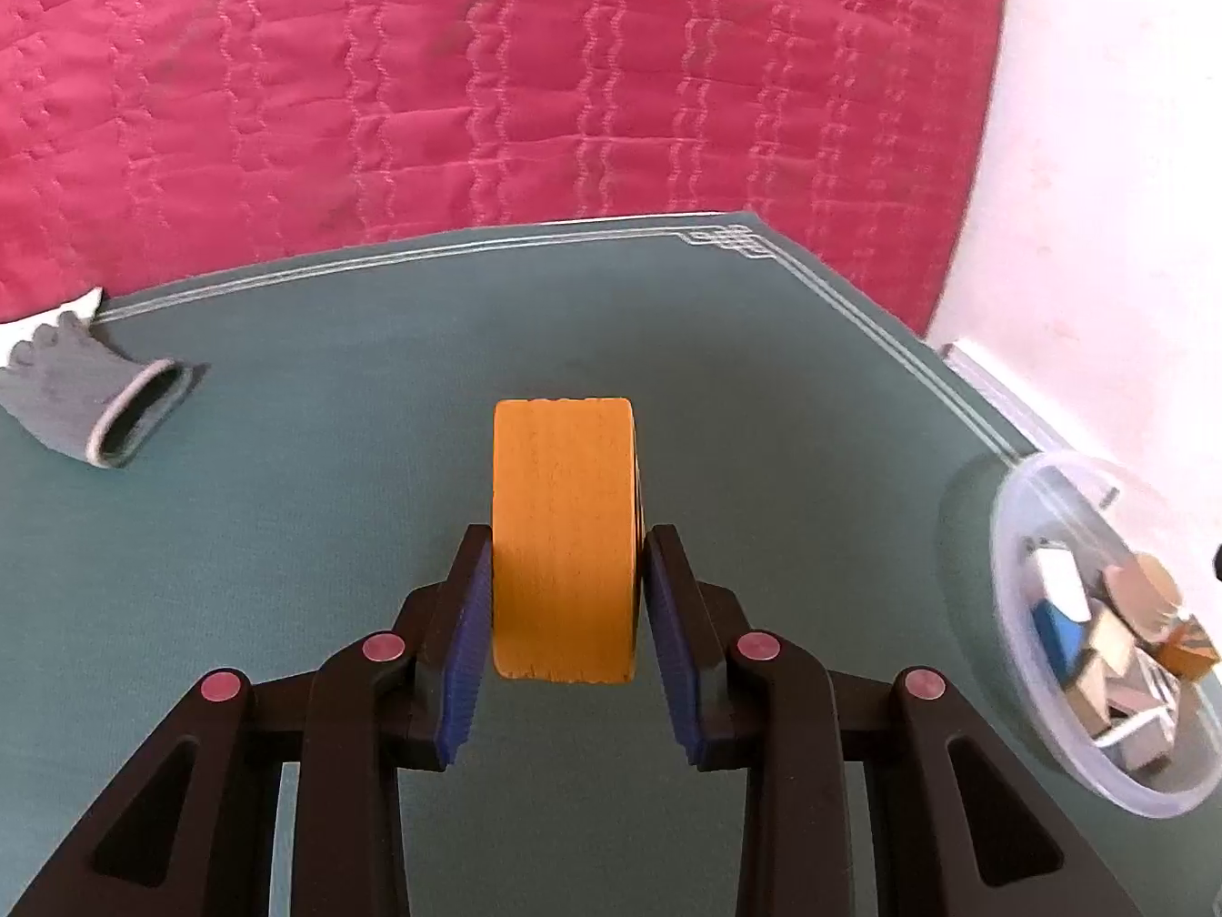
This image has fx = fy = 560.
The orange wooden block at x=565, y=467 is roughly 2.9 centimeters across.
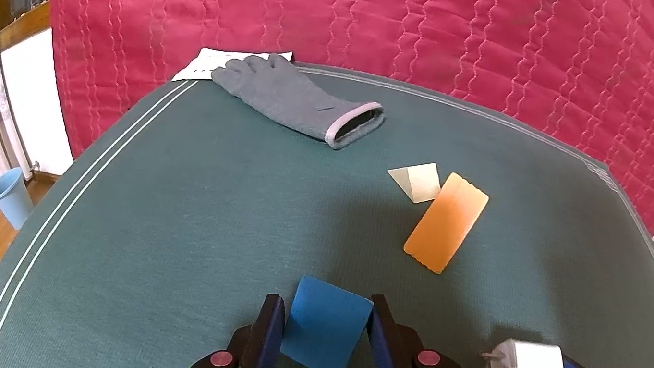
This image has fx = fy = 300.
The blue block at x=327, y=317 is roughly 2.9 centimeters across.
